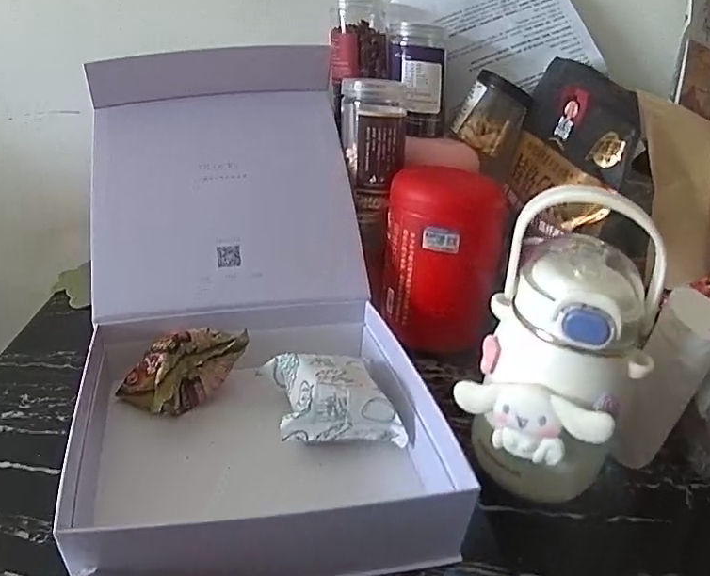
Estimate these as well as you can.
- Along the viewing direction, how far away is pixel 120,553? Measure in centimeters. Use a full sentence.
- Pixel 120,553 lies at roughly 24.5cm from the camera.
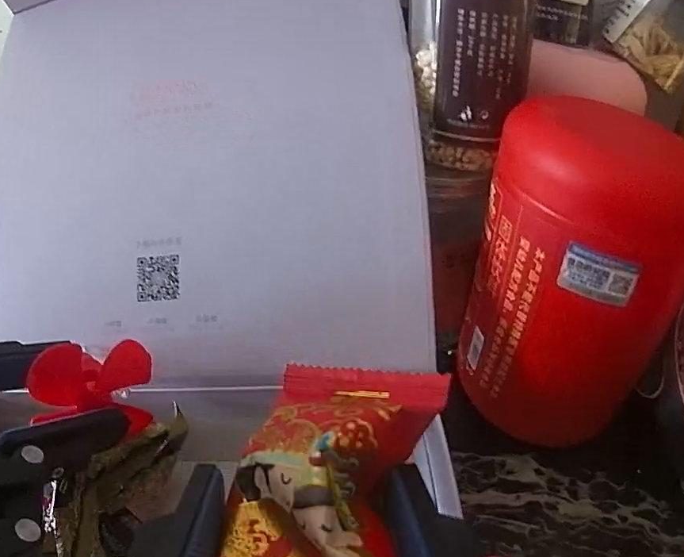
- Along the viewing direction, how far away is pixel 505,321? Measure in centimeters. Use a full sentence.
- Pixel 505,321 lies at roughly 20.3cm from the camera.
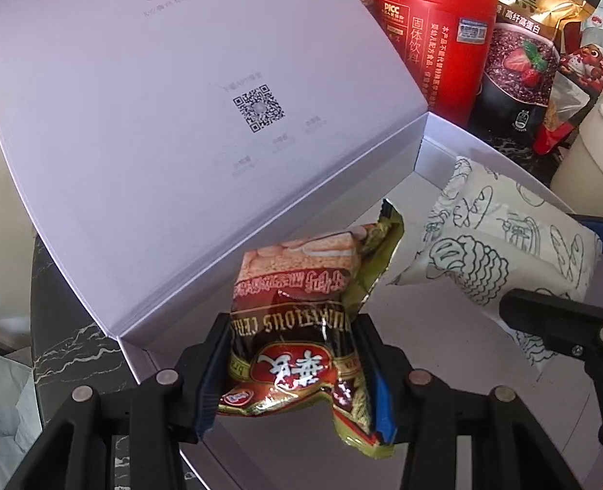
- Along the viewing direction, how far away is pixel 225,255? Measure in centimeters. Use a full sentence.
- Pixel 225,255 lies at roughly 12.2cm from the camera.
